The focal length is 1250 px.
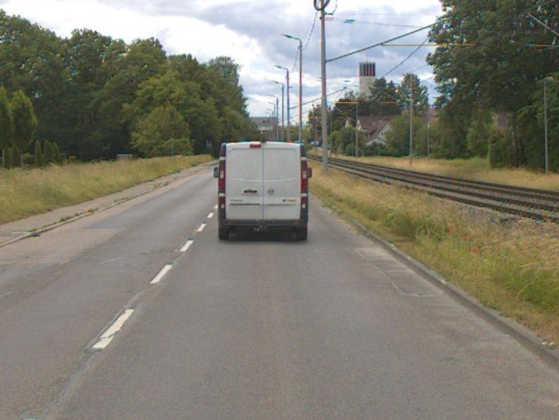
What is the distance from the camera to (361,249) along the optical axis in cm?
2352

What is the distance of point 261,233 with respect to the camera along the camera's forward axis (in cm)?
2460

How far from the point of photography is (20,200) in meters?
36.7

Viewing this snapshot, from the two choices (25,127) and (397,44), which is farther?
(25,127)

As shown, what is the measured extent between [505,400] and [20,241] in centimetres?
1912

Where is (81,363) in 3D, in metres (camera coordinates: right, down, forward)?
(-1.57, 1.15, 9.99)

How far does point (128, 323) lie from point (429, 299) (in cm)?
411

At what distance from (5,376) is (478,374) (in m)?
3.61

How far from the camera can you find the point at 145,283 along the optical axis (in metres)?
16.9

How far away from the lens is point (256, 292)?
15.7 meters

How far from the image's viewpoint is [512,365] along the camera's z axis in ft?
32.8

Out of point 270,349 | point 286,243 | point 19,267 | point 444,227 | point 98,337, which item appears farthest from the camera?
point 286,243

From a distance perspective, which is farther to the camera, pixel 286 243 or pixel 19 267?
pixel 286 243

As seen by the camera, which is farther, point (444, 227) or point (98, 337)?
point (444, 227)

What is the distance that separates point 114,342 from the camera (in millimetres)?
11184

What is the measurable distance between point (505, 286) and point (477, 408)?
660 cm

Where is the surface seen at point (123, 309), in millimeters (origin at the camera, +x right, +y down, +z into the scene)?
(-1708, 1034, 13713)

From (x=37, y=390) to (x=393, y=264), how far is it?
11650 millimetres

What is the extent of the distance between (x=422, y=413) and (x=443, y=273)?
8954 mm

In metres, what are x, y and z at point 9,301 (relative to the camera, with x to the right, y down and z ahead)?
(-3.24, 1.04, 15.13)

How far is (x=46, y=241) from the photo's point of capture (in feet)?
86.8

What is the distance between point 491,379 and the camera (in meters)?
9.36

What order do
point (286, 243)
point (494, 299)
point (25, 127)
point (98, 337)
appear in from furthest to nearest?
1. point (25, 127)
2. point (286, 243)
3. point (494, 299)
4. point (98, 337)
